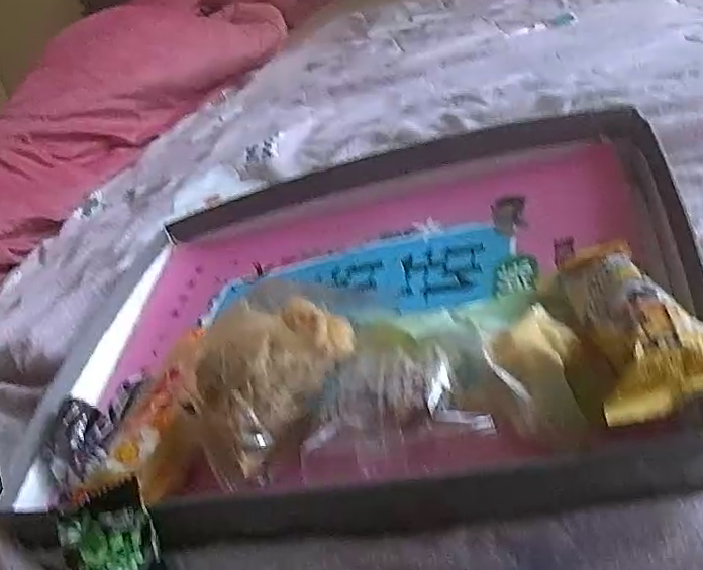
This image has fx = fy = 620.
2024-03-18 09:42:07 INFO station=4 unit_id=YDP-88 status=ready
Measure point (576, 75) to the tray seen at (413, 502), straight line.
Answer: About 43.4 centimetres, straight-line.
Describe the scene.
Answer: A shallow open box with a pink and blue interior sits on pale, patterned bedding. Several colorful packaged items, which look like snacks, are gathered along its near side. A crumpled pink cloth lies in the upper left, and the picture is blurry.
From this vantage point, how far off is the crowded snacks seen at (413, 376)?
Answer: The camera is 18.0 centimetres from the crowded snacks seen at (413, 376).
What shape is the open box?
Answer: Rectangular
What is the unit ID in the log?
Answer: YDP-88
